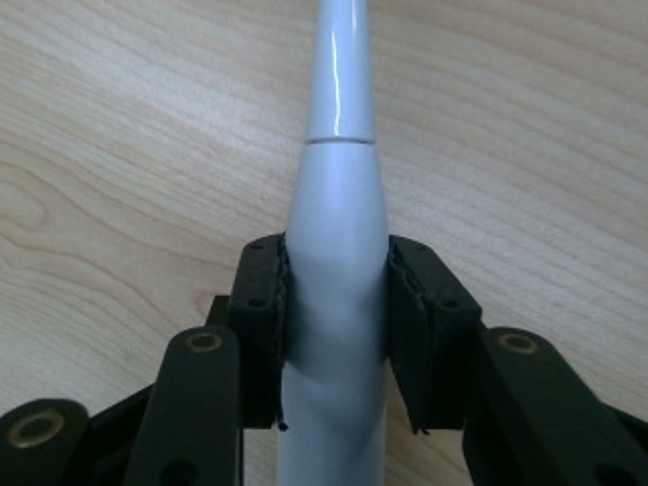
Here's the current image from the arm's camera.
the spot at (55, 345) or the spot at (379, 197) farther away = The spot at (55, 345).
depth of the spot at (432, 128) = 13 centimeters.
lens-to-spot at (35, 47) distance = 13 centimeters.
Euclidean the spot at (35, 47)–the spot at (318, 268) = 12 centimeters.
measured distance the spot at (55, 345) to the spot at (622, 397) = 16 centimeters.
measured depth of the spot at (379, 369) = 10 centimeters.
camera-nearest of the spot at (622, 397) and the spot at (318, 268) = The spot at (318, 268).
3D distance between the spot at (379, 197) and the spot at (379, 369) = 4 centimeters.
